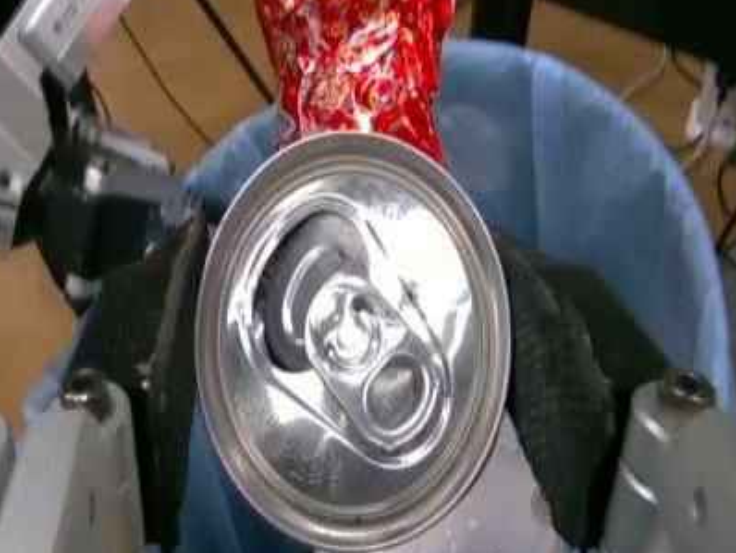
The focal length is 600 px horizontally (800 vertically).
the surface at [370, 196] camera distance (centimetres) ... 11.9
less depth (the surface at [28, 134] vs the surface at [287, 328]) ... surface at [287, 328]
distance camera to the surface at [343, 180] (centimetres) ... 11.9
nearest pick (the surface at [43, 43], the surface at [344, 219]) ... surface at [344, 219]
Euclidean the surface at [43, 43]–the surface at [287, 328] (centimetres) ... 17.4
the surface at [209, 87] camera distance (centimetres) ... 171.6
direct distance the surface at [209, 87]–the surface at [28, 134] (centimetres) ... 156.4
